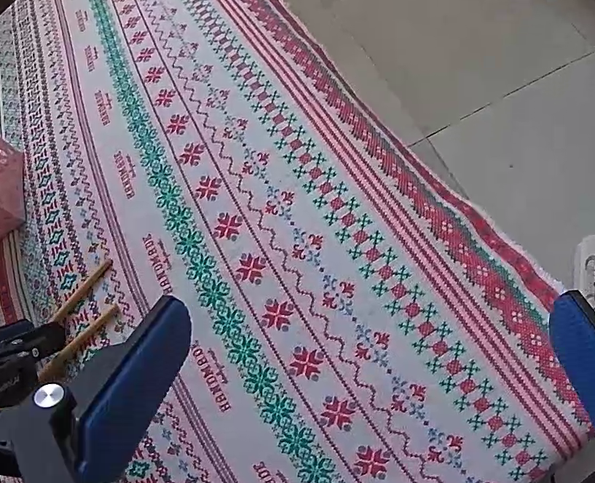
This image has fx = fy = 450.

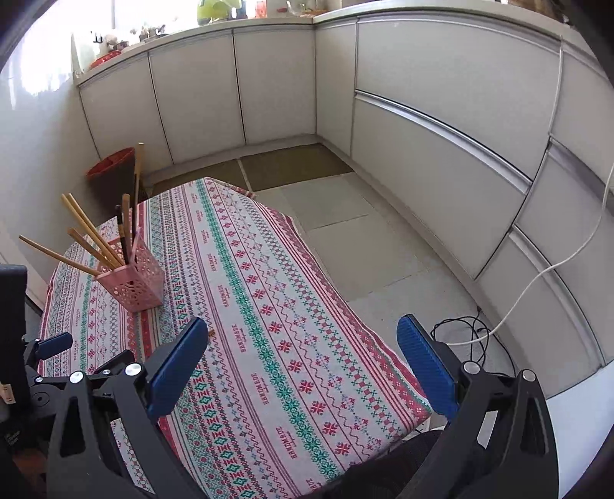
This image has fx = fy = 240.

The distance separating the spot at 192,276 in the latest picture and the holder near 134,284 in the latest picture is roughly 0.10 metres.
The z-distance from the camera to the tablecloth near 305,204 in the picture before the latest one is 0.24 metres.
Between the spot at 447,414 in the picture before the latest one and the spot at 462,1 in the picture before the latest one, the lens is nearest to the spot at 447,414 in the picture before the latest one.
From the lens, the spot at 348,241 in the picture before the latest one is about 0.22 metres away.
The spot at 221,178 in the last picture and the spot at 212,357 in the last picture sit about 0.99 metres from each other.
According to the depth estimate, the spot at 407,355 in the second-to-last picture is 0.20 metres from the camera.
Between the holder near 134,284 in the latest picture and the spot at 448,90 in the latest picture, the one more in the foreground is the holder near 134,284 in the latest picture.
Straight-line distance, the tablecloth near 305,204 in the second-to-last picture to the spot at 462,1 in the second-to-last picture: 0.52 metres.
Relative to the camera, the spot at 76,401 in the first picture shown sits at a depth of 0.08 metres.
